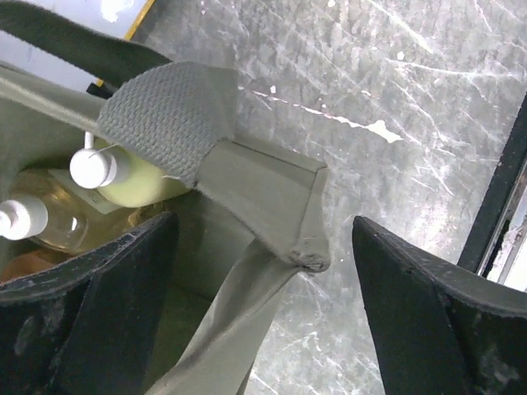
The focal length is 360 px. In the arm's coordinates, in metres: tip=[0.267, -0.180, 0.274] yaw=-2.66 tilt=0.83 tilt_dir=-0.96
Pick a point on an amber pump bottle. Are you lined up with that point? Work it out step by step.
Amber pump bottle: at (52, 220)
Spot straight below the gripper: (270, 222)
Error right in the image ≈ -0.189 m
Error up in the image ≈ -0.022 m
Image right, in the arm's axes = (cos(yaw), sin(yaw)) = (cos(-2.66), sin(-2.66)) = (-0.886, -0.463)
Image up, in the arm's axes = (-sin(yaw), cos(yaw)) = (0.463, -0.886)
Move = error right × image right + error up × image up = -0.189 × (-0.886, -0.463) + (-0.022) × (0.463, -0.886) = (0.157, 0.107) m
New position = tip + move = (0.267, -0.180) + (0.157, 0.107) = (0.424, -0.073) m
Distance to move = √(0.157² + 0.107²) = 0.190 m
Lined up (within 0.02 m)? 0.190 ≥ 0.02, so no
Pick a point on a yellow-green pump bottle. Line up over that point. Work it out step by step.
Yellow-green pump bottle: at (140, 179)
Spot straight below the gripper: (270, 222)
Error right in the image ≈ -0.132 m
Error up in the image ≈ 0.009 m
Image right, in the arm's axes = (cos(yaw), sin(yaw)) = (cos(-2.66), sin(-2.66)) = (-0.886, -0.463)
Image up, in the arm's axes = (-sin(yaw), cos(yaw)) = (0.463, -0.886)
Move = error right × image right + error up × image up = -0.132 × (-0.886, -0.463) + 0.009 × (0.463, -0.886) = (0.121, 0.053) m
New position = tip + move = (0.267, -0.180) + (0.121, 0.053) = (0.388, -0.127) m
Distance to move = √(0.121² + 0.053²) = 0.132 m
Already lined up (within 0.02 m)? 0.132 ≥ 0.02, so no
